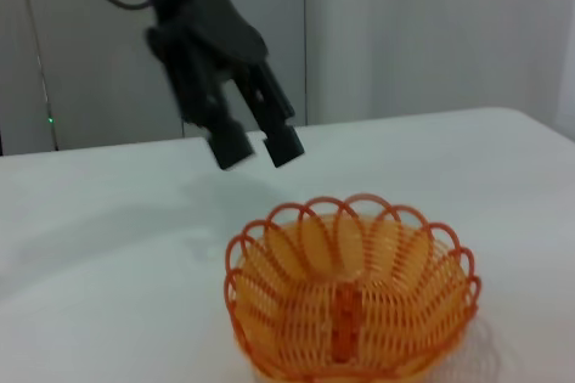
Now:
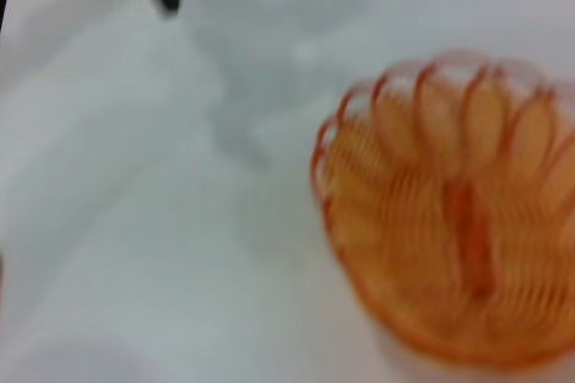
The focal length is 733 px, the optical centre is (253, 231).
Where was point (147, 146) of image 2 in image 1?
[27, 376]
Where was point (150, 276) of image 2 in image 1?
out of view
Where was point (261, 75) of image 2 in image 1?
[159, 308]
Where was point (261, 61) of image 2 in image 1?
[160, 294]
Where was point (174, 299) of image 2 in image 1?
out of view
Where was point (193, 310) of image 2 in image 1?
out of view
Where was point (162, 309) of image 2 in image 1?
out of view
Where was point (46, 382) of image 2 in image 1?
out of view
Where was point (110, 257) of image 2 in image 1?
out of view
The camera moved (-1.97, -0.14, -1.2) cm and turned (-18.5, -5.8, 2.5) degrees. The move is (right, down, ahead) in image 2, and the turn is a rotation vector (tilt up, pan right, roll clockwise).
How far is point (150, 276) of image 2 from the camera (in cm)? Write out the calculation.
In image 1: out of view, so can't triangulate
Estimated depth ≈ 37.7 cm
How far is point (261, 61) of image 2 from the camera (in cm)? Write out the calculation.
In image 1: (160, 294)
Lens distortion: small
Without the rotation = (160, 294) rotated by (18.5, 5.8, -2.5) degrees = (232, 57)
Shift in x = 232 - 261 = -29 px
Pixels from centre = 232 - 253 = -21 px
Depth = (focal length × move right - pixels from centre × move ahead) / shift = (733 × (-1.97) - (-21) × (-1.2)) / (-29) = (-1444.01 - 25.2) / (-29) = -1469.21 / (-29) = 50.7 cm
